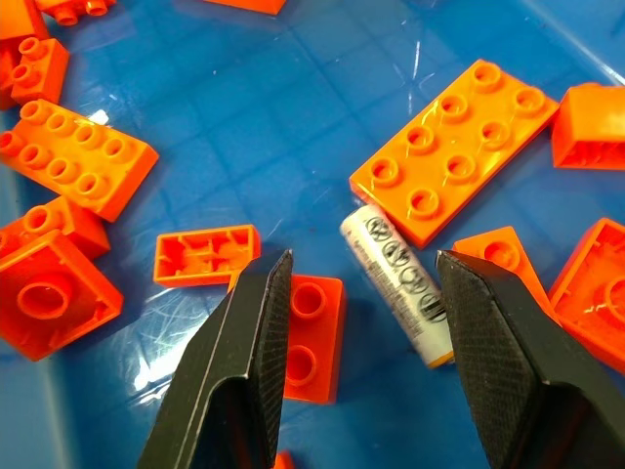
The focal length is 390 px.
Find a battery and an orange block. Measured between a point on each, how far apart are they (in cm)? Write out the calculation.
Battery: pixel (408, 290), depth ≈ 10.6 cm
Orange block: pixel (435, 165), depth ≈ 12.2 cm
Gap across the image ≈ 4.0 cm
Depth gap = 12.2 - 10.6 = 1.6 cm
Straight-line distance = √(gap across the image² + depth gap²) = √(4.0² + 1.6²) = 4.3 cm
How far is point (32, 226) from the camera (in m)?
0.122
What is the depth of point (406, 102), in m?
0.145
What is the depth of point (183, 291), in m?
0.128
